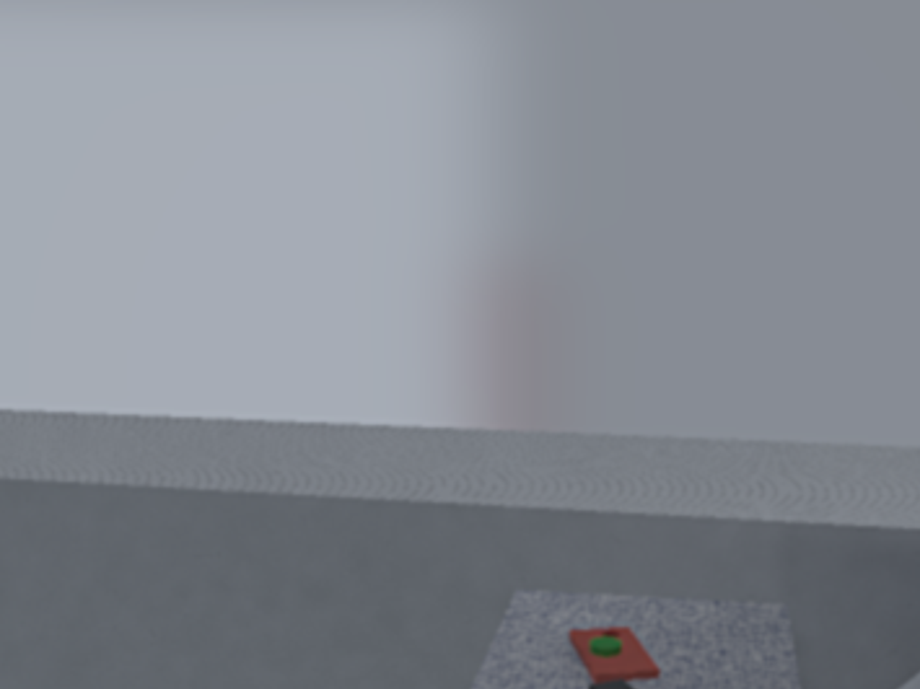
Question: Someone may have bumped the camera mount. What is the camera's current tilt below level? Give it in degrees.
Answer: approx. 8°

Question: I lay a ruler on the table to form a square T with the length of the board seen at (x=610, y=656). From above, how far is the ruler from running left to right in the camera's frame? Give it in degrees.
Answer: approx. 8°

